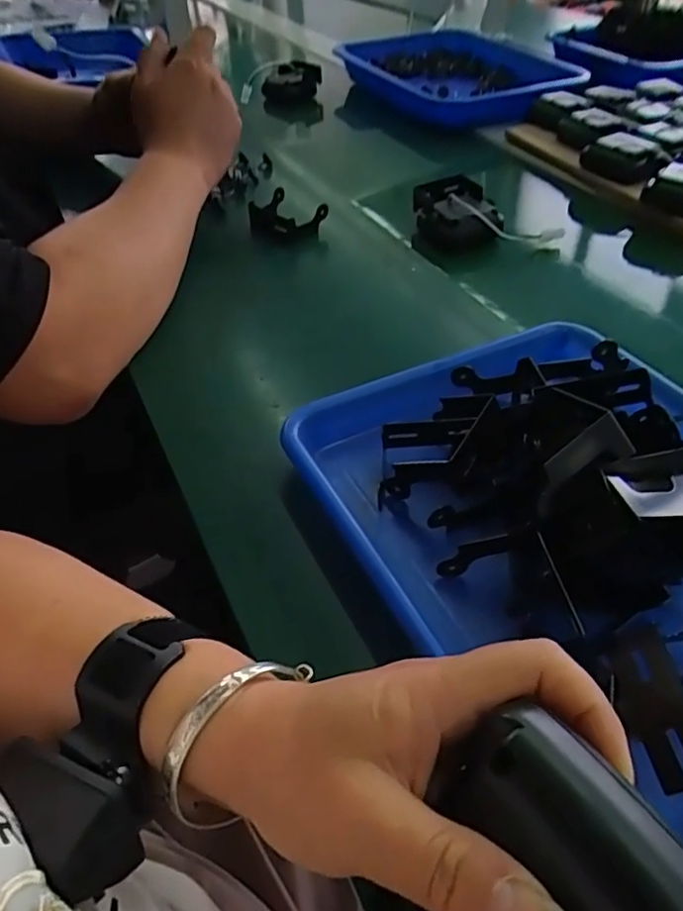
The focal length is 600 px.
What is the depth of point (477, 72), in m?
0.87
